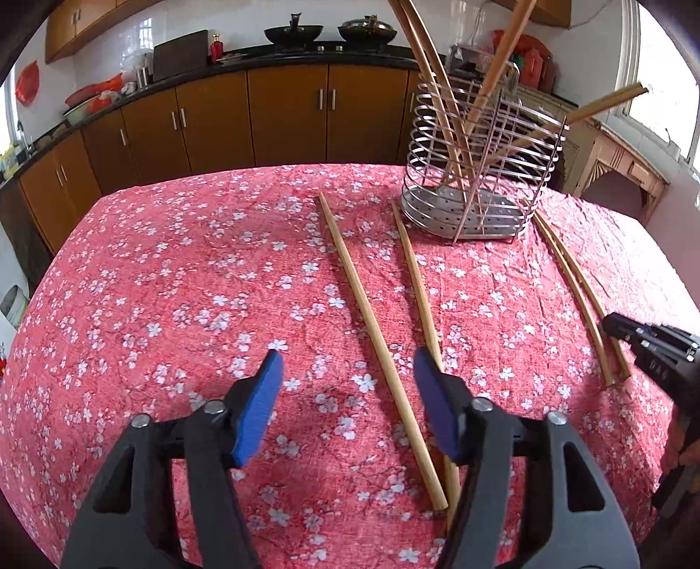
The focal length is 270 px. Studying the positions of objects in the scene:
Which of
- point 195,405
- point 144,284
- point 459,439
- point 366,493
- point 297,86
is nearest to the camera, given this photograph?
point 459,439

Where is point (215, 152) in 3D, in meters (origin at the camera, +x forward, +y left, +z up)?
(1.160, 0.696, 0.686)

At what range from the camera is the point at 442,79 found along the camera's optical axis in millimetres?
134

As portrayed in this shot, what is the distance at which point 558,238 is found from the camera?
0.242 meters

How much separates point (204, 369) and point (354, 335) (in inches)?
3.61

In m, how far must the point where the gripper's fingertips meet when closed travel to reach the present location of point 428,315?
0.061

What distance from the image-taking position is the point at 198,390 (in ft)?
0.413

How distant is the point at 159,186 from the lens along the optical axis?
0.278m

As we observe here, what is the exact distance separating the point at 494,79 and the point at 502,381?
0.187 m

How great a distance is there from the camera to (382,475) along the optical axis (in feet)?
0.345

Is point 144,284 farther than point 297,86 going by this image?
No

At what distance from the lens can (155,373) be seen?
0.418ft

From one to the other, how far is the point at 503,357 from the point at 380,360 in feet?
0.274

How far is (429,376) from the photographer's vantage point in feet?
0.314

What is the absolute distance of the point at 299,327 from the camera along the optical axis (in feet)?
0.524

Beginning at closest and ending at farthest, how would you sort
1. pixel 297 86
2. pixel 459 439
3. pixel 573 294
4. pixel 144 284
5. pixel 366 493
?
pixel 459 439
pixel 366 493
pixel 144 284
pixel 573 294
pixel 297 86

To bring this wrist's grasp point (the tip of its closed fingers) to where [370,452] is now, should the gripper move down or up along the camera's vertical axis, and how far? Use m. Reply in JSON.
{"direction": "down", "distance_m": 0.048}

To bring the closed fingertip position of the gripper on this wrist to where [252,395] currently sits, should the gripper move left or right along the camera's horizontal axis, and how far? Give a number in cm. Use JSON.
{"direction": "left", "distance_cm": 3.3}

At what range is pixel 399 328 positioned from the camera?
164 millimetres

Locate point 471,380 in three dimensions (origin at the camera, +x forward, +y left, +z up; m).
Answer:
(0.141, -0.072, -0.056)

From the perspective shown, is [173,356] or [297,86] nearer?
[173,356]

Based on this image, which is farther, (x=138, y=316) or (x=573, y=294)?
(x=573, y=294)

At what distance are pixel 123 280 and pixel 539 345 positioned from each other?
33.5cm

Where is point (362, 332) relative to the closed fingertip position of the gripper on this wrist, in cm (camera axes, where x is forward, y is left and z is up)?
(3.0, -0.8, 0.6)

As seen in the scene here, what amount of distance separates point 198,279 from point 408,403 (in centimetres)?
16.5

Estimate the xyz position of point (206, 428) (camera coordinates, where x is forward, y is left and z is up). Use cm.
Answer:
(6.3, 4.2, -4.2)

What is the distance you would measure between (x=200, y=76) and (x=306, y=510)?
1.468m
